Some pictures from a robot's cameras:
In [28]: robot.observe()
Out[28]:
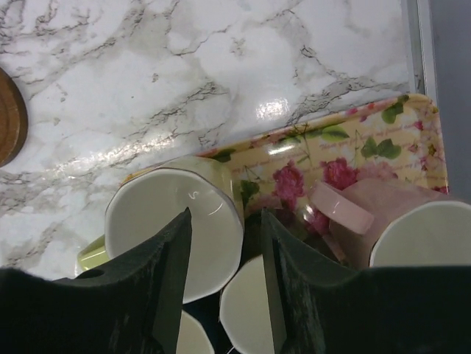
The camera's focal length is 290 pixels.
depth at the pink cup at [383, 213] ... 6.9 inches.
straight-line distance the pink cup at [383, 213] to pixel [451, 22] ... 8.2 inches.
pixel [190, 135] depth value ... 10.6 inches.
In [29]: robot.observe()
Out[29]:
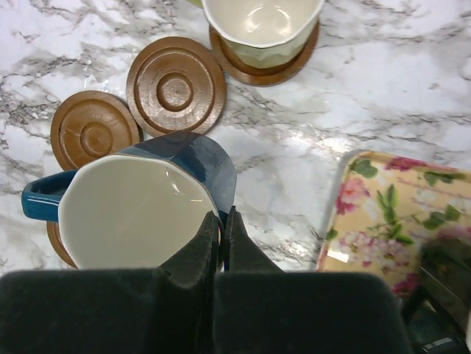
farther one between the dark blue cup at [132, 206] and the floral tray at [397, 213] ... The floral tray.
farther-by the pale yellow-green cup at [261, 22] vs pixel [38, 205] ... 5.4 inches.
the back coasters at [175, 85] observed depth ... 12.2 inches.
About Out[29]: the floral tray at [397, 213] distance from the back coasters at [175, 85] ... 10.8 inches.
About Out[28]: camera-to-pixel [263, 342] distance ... 7.4 inches.
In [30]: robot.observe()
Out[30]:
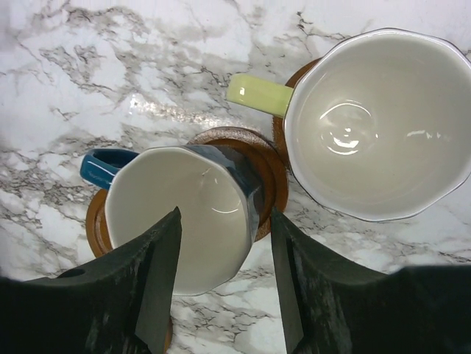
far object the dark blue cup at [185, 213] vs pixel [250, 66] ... Pixel [250, 66].
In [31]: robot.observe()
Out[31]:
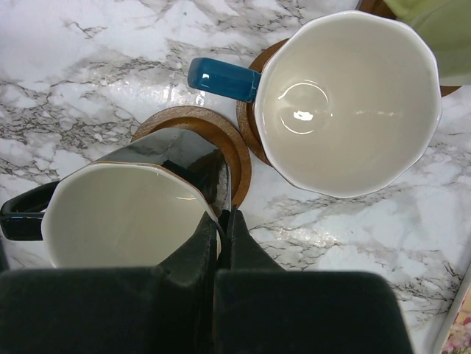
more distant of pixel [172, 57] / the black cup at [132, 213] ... Pixel [172, 57].
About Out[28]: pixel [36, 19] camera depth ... 9.8 inches.
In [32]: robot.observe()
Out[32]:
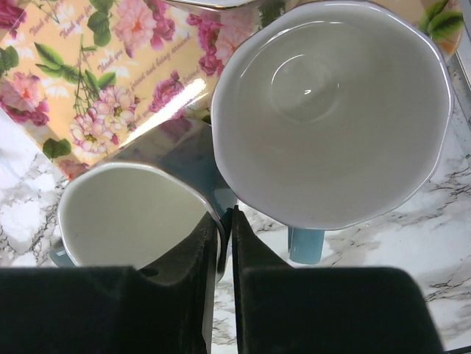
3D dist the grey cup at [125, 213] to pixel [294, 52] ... 5.6 inches.
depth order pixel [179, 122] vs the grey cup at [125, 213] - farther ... Pixel [179, 122].
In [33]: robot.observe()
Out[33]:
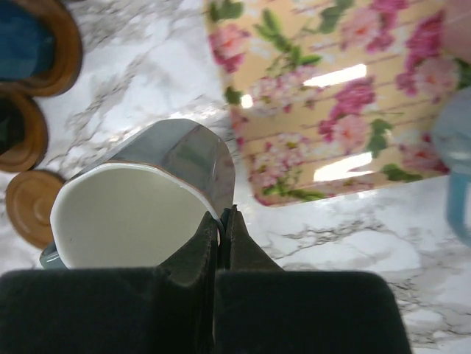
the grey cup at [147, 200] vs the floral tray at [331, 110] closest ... The grey cup.
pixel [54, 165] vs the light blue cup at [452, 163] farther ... Pixel [54, 165].
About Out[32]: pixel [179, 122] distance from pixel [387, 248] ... 8.0 inches.
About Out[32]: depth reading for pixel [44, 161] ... 10.6 inches.
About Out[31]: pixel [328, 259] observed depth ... 11.0 inches.
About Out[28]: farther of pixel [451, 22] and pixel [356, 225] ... Pixel [451, 22].
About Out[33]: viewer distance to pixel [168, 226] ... 6.9 inches.
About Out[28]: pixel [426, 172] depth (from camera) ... 10.7 inches.
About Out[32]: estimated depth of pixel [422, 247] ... 9.5 inches.
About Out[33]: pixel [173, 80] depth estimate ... 11.7 inches.
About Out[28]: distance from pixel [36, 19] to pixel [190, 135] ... 6.5 inches.
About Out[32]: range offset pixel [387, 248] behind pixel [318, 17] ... 6.3 inches.
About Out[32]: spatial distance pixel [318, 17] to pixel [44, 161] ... 10.9 inches.
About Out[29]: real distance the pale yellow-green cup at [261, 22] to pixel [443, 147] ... 8.8 inches.
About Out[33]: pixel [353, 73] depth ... 10.2 inches.
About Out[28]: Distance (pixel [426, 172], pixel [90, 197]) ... 12.8 inches.
